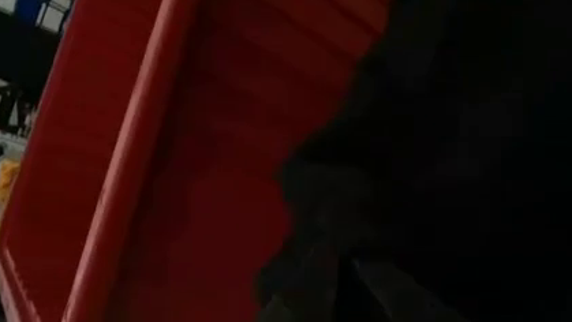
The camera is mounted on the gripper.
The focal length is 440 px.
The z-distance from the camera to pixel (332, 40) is 0.337 m.
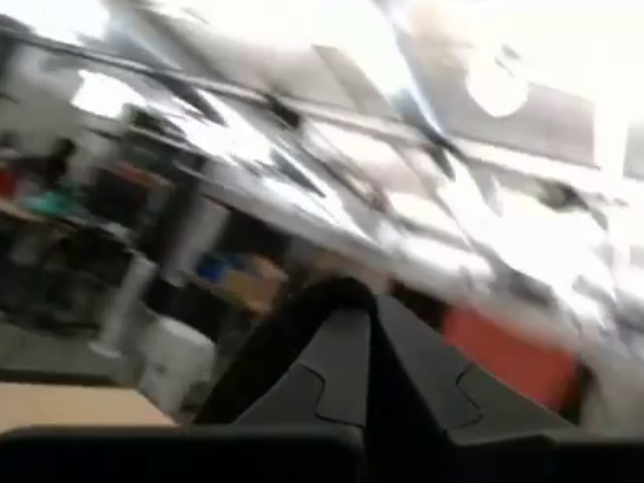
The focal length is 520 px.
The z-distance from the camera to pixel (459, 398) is 0.064 m.
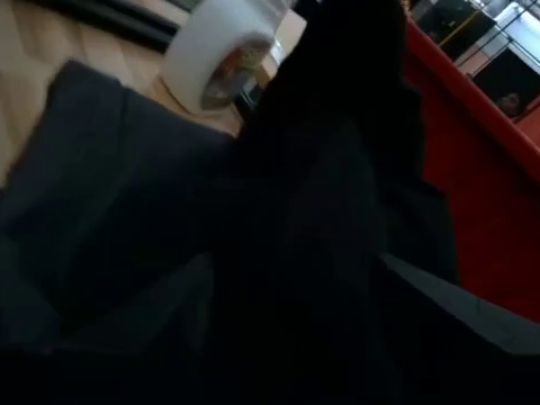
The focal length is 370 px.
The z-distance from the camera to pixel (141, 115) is 0.197 m.
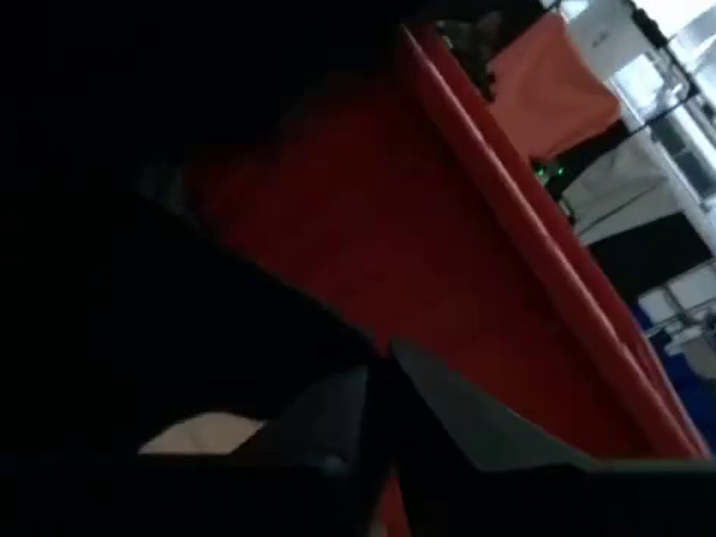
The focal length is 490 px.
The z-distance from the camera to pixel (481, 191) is 0.280 m.
